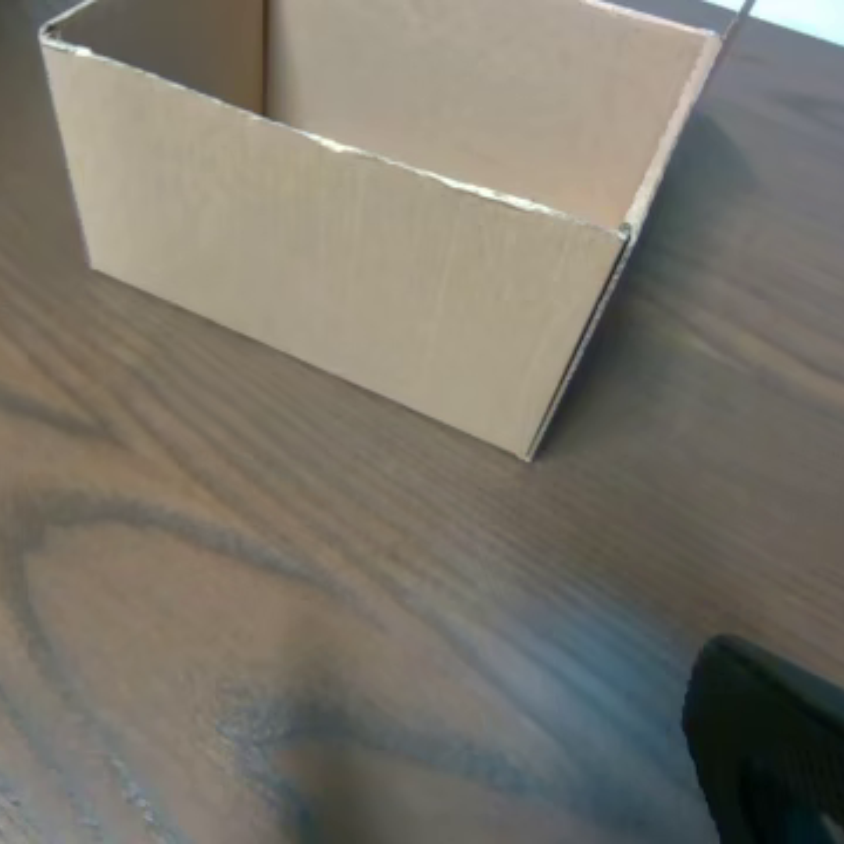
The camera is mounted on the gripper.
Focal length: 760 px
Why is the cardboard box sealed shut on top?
The cardboard box isn't sealed shut; its top is open.
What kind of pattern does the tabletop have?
It has a wood grain pattern with dark, curving lines.
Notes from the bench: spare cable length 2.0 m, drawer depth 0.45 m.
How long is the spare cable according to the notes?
The notes give the spare cable's length as 2.0 m.
how far should the hand go to the side and up or down to be in front of the box seen at column 352, row 191
I need it in cm. Roughly is fine.
1cm right, 4cm up
How far should I advance the hand so its fingertips are level with the box seen at column 352, row 191 (cm)? Roughly is fine.
approximately 16cm
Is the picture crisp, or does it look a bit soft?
It looks a bit soft, with fine details smeared.
